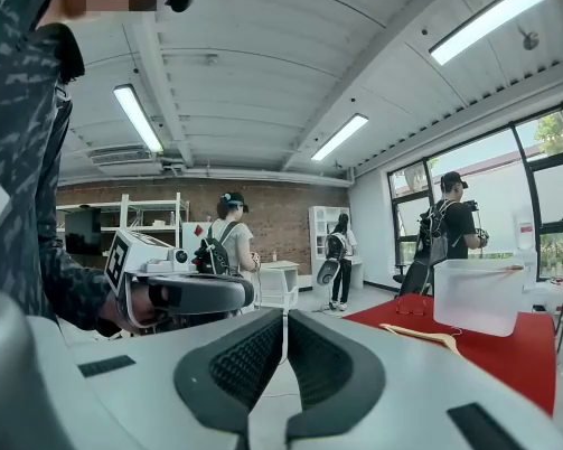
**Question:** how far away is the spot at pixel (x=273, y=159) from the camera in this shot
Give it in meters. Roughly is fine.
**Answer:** 3.7 m

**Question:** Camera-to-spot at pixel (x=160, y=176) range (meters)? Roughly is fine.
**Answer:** 3.1 m

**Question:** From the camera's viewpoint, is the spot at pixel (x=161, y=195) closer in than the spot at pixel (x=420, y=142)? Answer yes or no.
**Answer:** No

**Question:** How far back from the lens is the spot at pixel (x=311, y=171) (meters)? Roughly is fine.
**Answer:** 4.3 m

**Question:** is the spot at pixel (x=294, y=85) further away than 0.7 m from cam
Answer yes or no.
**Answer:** Yes

